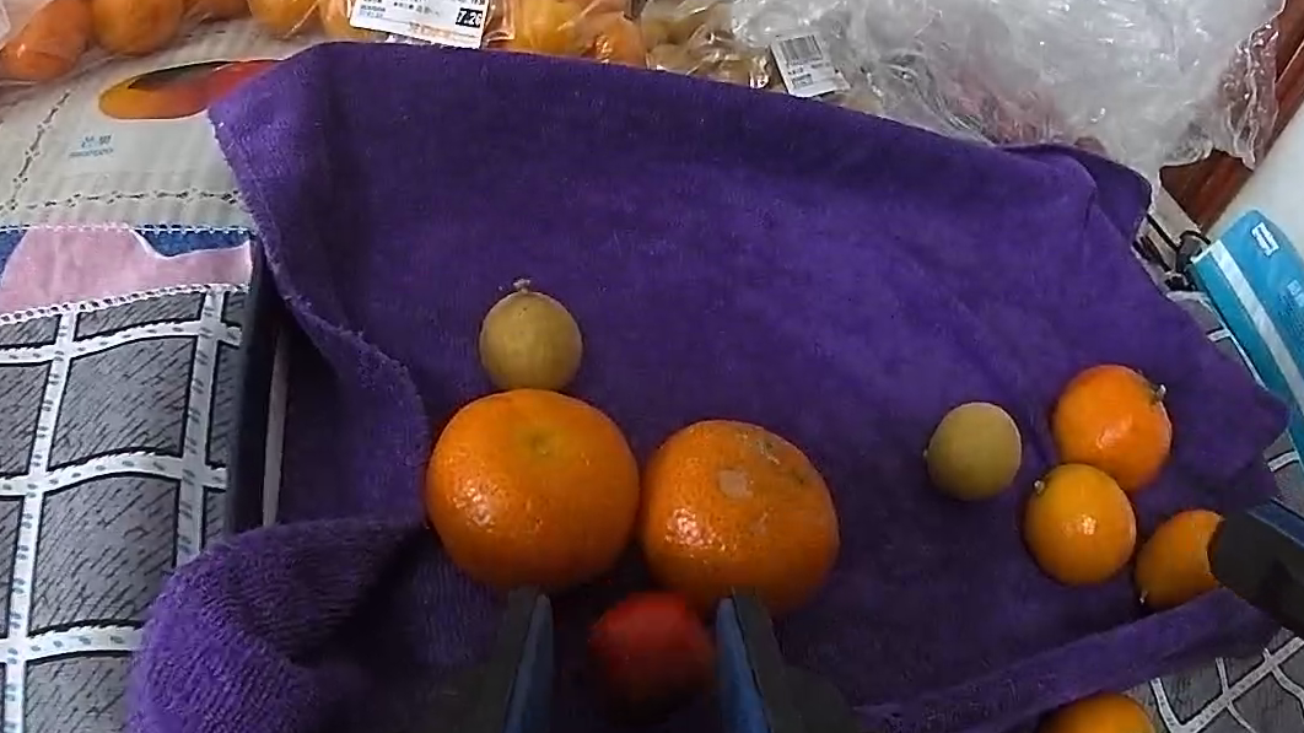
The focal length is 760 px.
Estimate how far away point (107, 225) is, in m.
0.174
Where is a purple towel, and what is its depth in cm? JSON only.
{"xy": [826, 275], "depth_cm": 24.0}
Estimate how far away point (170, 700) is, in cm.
8.7
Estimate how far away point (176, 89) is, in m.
0.217
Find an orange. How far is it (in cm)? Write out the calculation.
Location: (533, 480)
Endpoints: (425, 487), (638, 493)
Apparent span = √((638 − 425)² + (493 − 487)²) = 213 px
Actual span ≈ 4.0 cm
Depth = focal length × actual span ÷ apparent span = 760 × 4.0 ÷ 213 = 14.3 cm
